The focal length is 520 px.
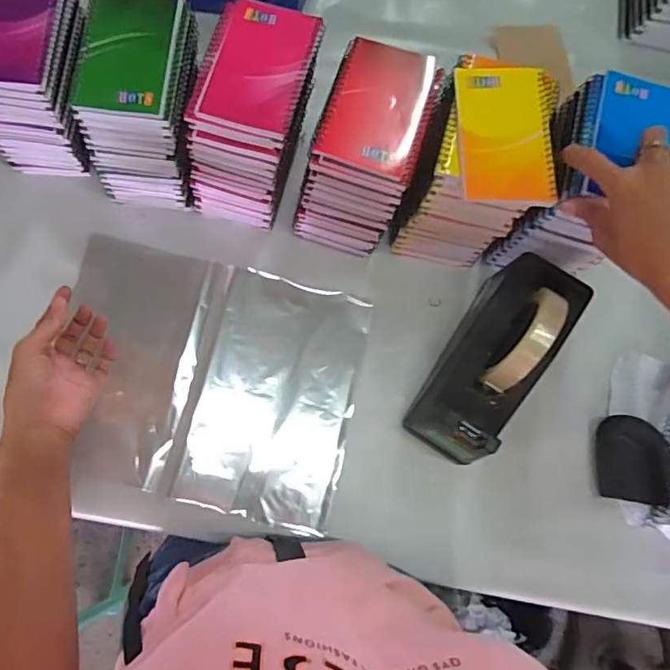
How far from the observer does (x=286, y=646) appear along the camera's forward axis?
25.6cm

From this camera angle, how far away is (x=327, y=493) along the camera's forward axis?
0.531m

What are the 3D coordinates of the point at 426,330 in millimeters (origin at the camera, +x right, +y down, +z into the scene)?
(96, -5, 590)

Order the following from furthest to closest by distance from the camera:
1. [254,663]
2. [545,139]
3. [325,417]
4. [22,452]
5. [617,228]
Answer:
[325,417] > [545,139] > [617,228] > [22,452] > [254,663]

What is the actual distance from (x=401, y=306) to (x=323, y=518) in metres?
0.240

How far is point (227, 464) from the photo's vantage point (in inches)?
20.35

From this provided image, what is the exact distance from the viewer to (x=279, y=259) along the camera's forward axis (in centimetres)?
57.6

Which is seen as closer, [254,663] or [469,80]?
[254,663]

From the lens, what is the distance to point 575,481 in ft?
1.896

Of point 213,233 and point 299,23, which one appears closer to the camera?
point 299,23

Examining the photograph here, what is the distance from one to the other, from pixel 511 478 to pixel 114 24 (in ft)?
1.918

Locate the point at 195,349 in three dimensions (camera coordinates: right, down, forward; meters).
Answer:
(-0.154, 0.015, 0.550)

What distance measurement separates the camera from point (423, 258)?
605 mm

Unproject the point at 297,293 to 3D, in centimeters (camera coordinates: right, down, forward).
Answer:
(-4.5, -4.6, 57.3)

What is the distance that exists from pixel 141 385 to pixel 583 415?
1.547ft

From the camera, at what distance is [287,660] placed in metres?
0.246

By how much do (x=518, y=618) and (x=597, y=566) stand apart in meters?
0.495

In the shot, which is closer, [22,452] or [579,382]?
[22,452]

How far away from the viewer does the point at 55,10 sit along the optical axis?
0.443 meters

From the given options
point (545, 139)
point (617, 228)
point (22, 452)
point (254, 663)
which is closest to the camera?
point (254, 663)

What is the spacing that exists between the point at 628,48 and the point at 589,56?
4.2 cm

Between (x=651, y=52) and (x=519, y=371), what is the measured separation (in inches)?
20.09

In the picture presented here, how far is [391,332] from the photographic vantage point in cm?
58.3
